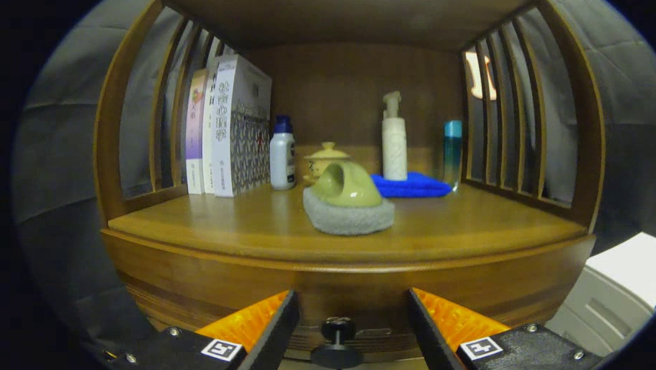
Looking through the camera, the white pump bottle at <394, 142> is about 39.2 cm away.
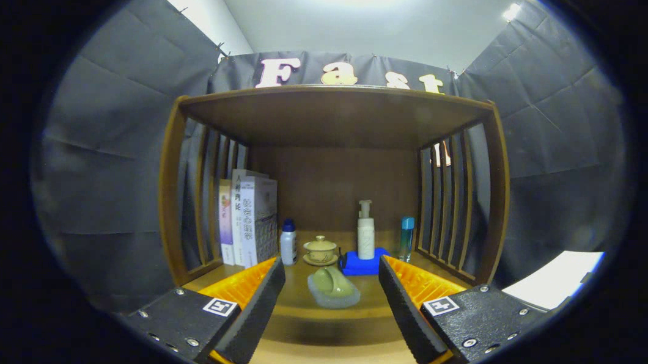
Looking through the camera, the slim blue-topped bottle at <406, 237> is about 47.1 cm away.
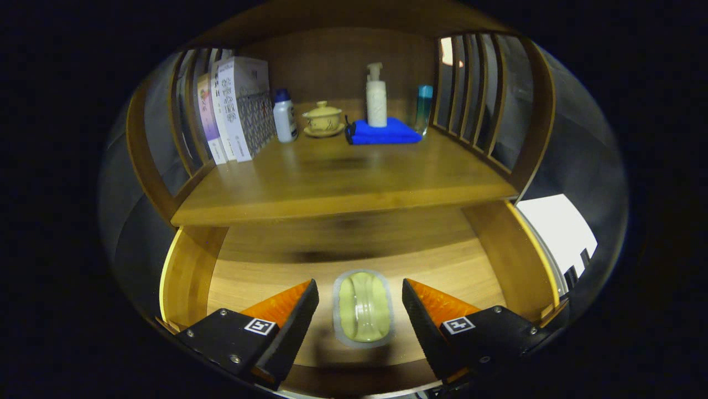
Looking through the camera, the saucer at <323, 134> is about 33.3 cm away.
